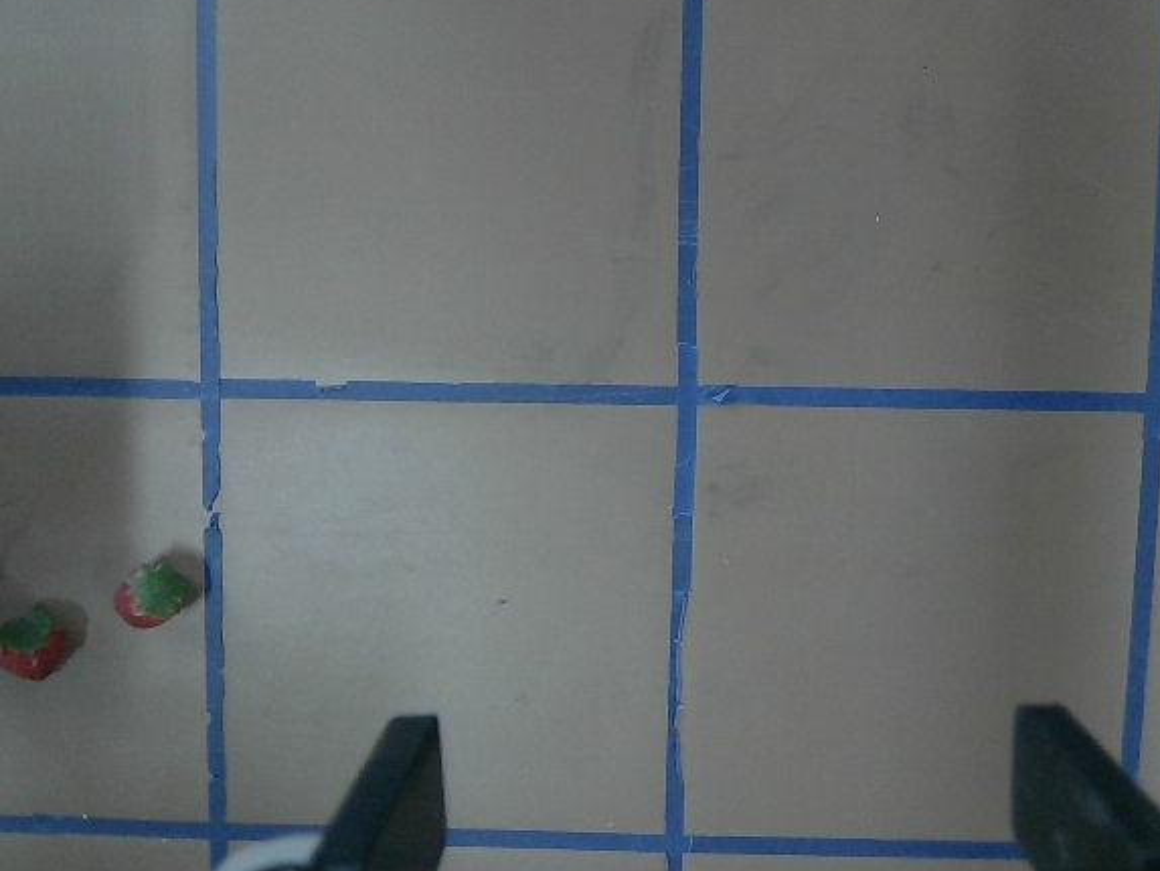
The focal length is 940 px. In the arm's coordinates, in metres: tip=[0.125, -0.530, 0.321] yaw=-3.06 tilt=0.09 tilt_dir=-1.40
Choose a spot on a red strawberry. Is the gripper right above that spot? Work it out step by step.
Red strawberry: pixel (33, 639)
Going straight down, the gripper lands at: (687, 496)
Error right in the picture ≈ -0.328 m
Error up in the picture ≈ -0.064 m
Picture right, in the arm's axes = (cos(yaw), sin(yaw)) = (cos(-3.06), sin(-3.06)) = (-0.997, -0.082)
Picture up, in the arm's axes = (-sin(yaw), cos(yaw)) = (0.082, -0.997)
Move = error right · picture right + error up · picture up = -0.328 · (-0.997, -0.082) + (-0.064) · (0.082, -0.997) = (0.322, 0.091) m
New position = tip + move = (0.125, -0.530) + (0.322, 0.091) = (0.447, -0.439) m
Length of the move = √(0.322² + 0.091²) = 0.335 m
Lined up (within 0.02 m)? 0.335 ≥ 0.02, so no
